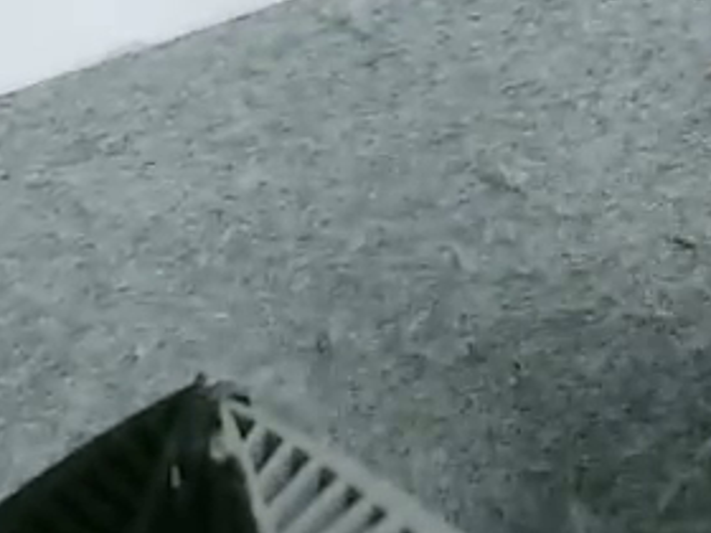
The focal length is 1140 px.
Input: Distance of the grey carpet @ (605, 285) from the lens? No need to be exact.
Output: Approximately 11 inches
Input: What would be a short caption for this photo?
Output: Gripper over a speckled grey surface
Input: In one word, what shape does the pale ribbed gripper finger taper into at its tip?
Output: Point
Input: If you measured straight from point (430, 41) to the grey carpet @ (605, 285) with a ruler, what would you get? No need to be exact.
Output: Approximately 6 inches
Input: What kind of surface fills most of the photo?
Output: It is a grey, speckled surface that looks like carpet.
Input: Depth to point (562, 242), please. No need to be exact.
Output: Approximately 12 inches
